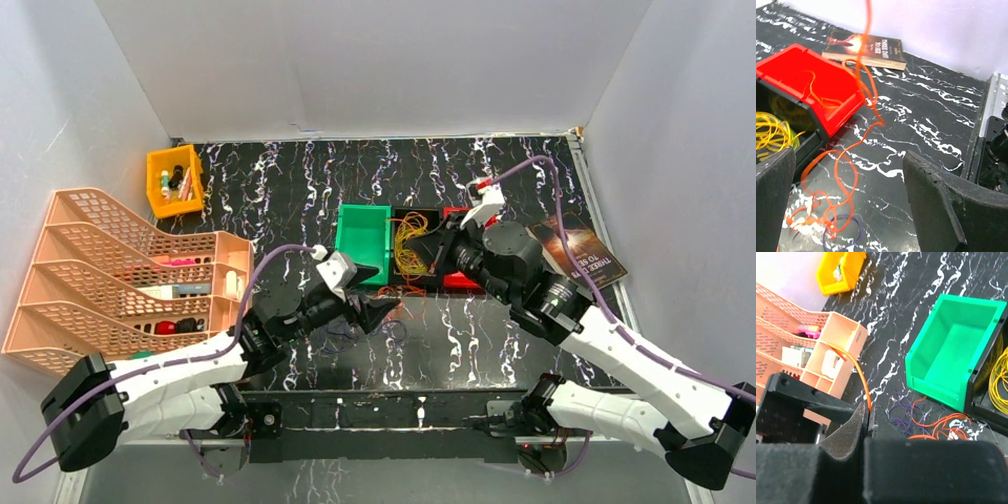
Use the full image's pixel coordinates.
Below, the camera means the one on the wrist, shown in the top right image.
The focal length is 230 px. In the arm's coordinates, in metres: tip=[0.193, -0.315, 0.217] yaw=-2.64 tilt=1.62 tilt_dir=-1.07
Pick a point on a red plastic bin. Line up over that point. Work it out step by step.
Red plastic bin: pixel (789, 63)
Spot straight below the gripper: (829, 244)
Offset right in the picture ~ -0.103 m
Offset up in the picture ~ 0.320 m
Picture right, in the arm's axes = (cos(yaw), sin(yaw)) = (cos(-2.64), sin(-2.64)) = (-0.877, -0.481)
Picture up, in the arm's axes = (-sin(yaw), cos(yaw)) = (0.481, -0.877)
Move = offset right * picture right + offset up * picture up = -0.103 * (-0.877, -0.481) + 0.320 * (0.481, -0.877) = (0.244, -0.231) m
Target = tip + move = (0.193, -0.315) + (0.244, -0.231) = (0.437, -0.546) m
Length of the move = sqrt(0.244**2 + (-0.231)**2) = 0.336 m
Lined up already (within 0.02 m)? 0.336 >= 0.02, so no
